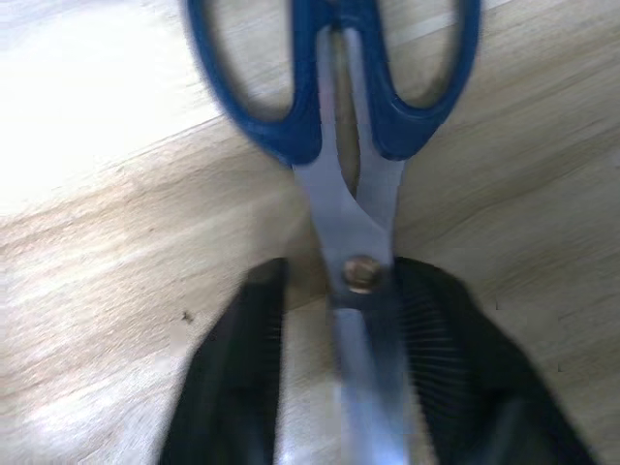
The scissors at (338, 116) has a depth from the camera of 10.0 centimeters.
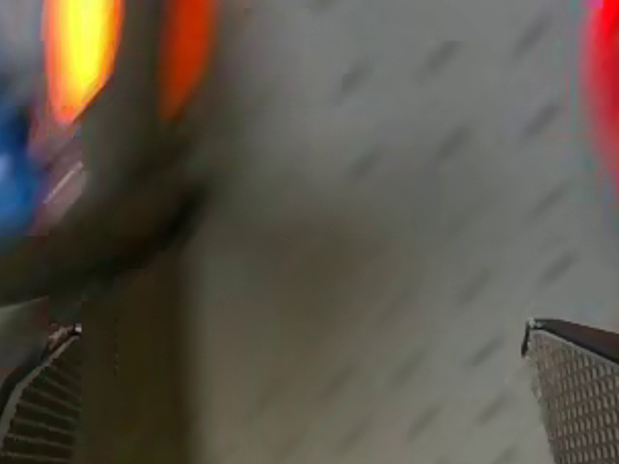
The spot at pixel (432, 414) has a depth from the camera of 27.5 centimeters.
